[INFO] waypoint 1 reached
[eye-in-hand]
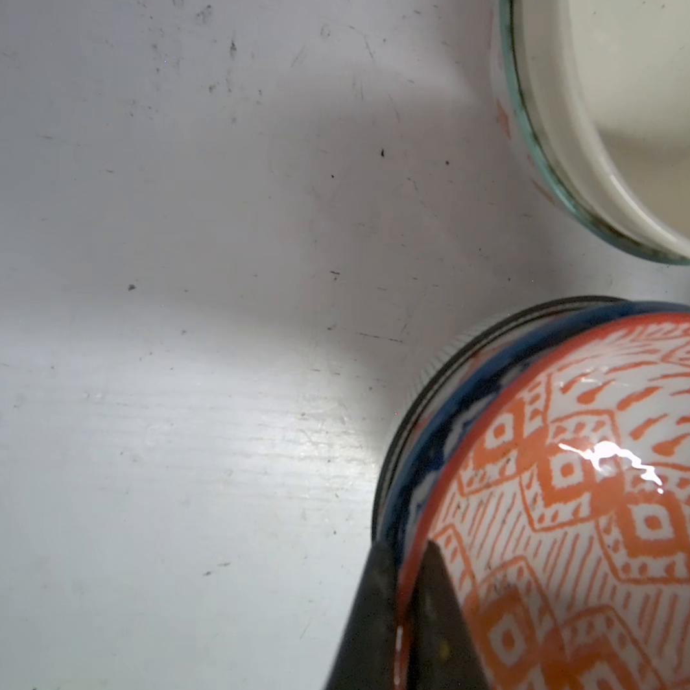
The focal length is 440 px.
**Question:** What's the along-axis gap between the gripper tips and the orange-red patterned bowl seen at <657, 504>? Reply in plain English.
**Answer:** Around 1.3 inches forward.

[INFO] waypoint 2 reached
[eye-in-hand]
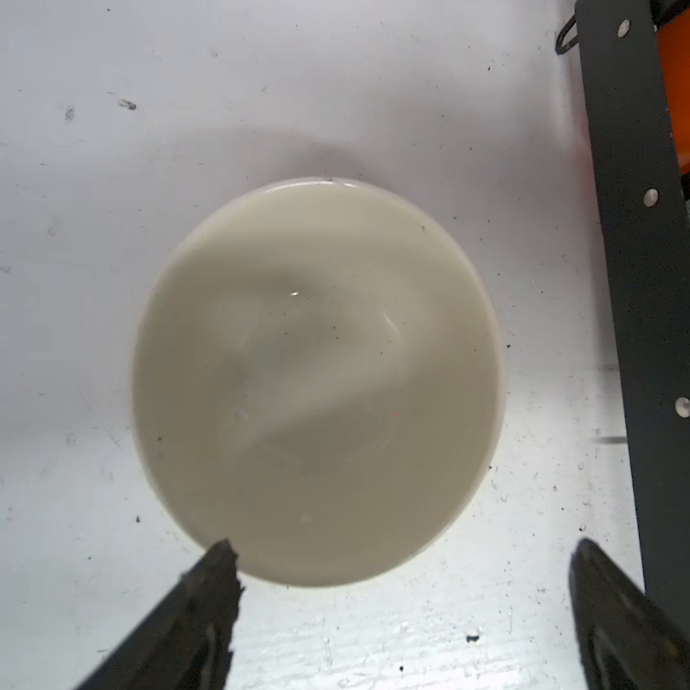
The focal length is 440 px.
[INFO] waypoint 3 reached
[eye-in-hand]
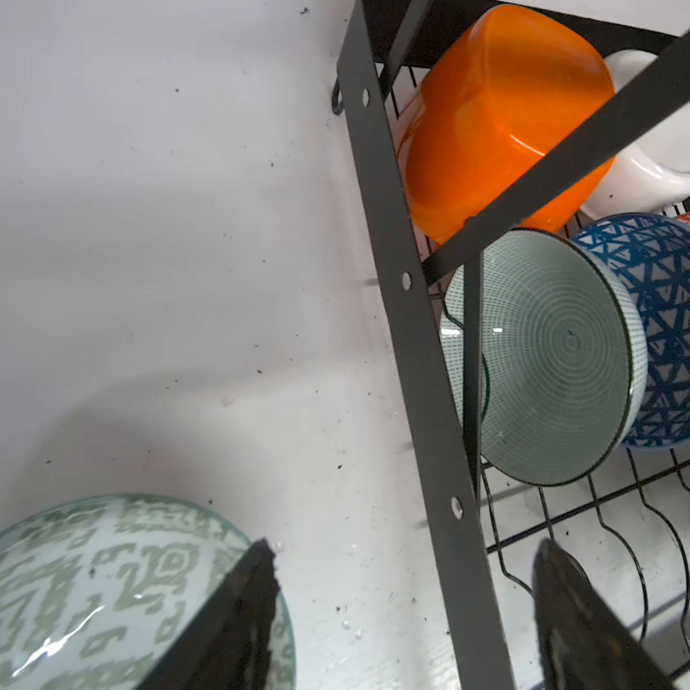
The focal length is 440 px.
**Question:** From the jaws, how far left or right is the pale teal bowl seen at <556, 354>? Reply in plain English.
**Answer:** It's 2.9 inches right.

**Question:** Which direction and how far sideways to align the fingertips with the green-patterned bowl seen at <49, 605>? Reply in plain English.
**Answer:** That's 5.1 inches left.

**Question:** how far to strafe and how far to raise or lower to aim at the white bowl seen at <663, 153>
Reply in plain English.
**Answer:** Approximately 6.6 inches right and 1.8 inches up.

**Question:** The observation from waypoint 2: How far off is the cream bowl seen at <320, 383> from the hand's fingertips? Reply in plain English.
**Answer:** About 4.2 inches straight-line.

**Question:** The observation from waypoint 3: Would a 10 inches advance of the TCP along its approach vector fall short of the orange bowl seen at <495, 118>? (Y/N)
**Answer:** N

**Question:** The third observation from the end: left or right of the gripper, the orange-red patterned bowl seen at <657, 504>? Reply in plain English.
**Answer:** From what I can see, right.

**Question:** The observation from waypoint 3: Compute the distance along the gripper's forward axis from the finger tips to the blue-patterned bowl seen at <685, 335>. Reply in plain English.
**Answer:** 5.6 inches forward.

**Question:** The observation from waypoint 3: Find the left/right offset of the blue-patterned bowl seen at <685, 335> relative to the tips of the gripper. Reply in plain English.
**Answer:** It comes to 6.1 inches right.

